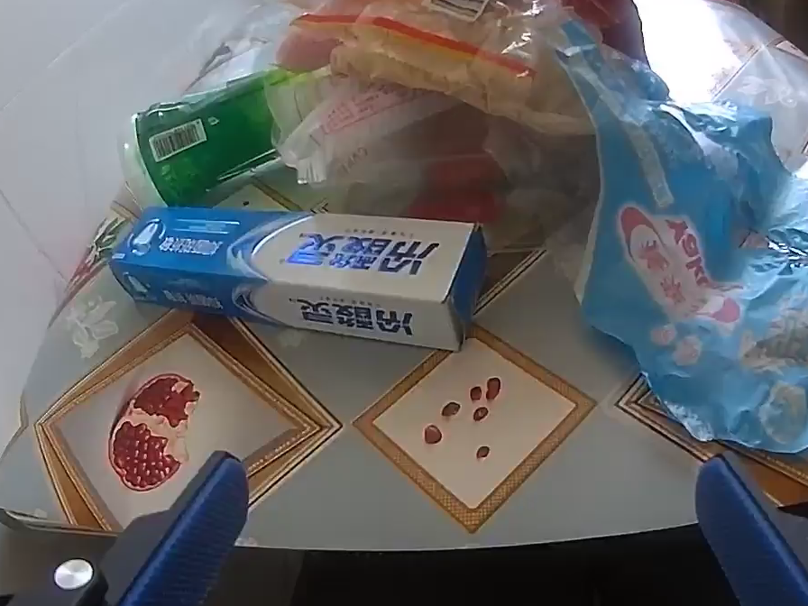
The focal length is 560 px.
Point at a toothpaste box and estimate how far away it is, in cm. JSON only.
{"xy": [402, 281], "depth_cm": 21.4}
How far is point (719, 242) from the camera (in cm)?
22.8
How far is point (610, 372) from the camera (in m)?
0.212
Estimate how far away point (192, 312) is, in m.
0.272
